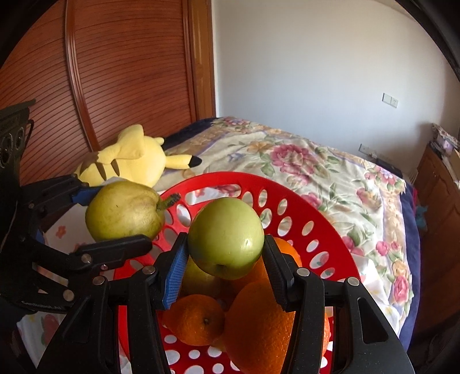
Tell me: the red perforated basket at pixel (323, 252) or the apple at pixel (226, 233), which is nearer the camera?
the apple
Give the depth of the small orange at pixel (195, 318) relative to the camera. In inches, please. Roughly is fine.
4 inches
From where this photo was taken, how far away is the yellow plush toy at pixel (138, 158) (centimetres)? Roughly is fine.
58 centimetres
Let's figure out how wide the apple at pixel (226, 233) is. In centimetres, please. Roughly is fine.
5 centimetres
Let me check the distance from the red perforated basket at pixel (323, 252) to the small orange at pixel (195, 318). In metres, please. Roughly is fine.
0.15 metres
